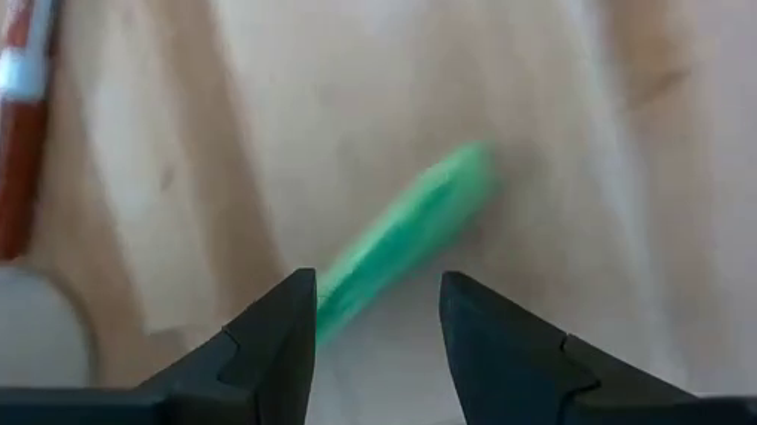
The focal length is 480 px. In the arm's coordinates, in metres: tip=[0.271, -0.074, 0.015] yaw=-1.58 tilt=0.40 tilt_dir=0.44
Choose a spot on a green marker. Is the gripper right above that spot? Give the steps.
Green marker: pixel (399, 238)
Spot straight below the gripper: (393, 288)
Offset right in the image ≈ 0.002 m
Offset up in the image ≈ 0.013 m
Image right, in the arm's axes = (cos(yaw), sin(yaw)) = (cos(-1.58), sin(-1.58)) = (-0.009, -1.000)
Image up, in the arm's axes = (-sin(yaw), cos(yaw)) = (1.000, -0.009)
Move = offset right × image right + offset up × image up = 0.002 × (-0.009, -1.000) + 0.013 × (1.000, -0.009) = (0.013, -0.002) m
Goal = tip + move = (0.271, -0.074) + (0.013, -0.002) = (0.284, -0.076) m
Length of the move = √(0.013² + (-0.002)²) = 0.013 m
Lined up (within 0.02 m)? 0.013 < 0.02, so yes
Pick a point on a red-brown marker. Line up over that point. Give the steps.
Red-brown marker: pixel (20, 104)
Spot straight below the gripper: (393, 288)
Offset right in the image ≈ -0.099 m
Offset up in the image ≈ 0.048 m
Image right, in the arm's axes = (cos(yaw), sin(yaw)) = (cos(-1.58), sin(-1.58)) = (-0.009, -1.000)
Image up, in the arm's axes = (-sin(yaw), cos(yaw)) = (1.000, -0.009)
Move = offset right × image right + offset up × image up = -0.099 × (-0.009, -1.000) + 0.048 × (1.000, -0.009) = (0.049, 0.099) m
Goal = tip + move = (0.271, -0.074) + (0.049, 0.099) = (0.320, 0.025) m
Length of the move = √(0.049² + 0.099²) = 0.110 m
Lined up before moving (within 0.02 m)? 0.110 ≥ 0.02, so no
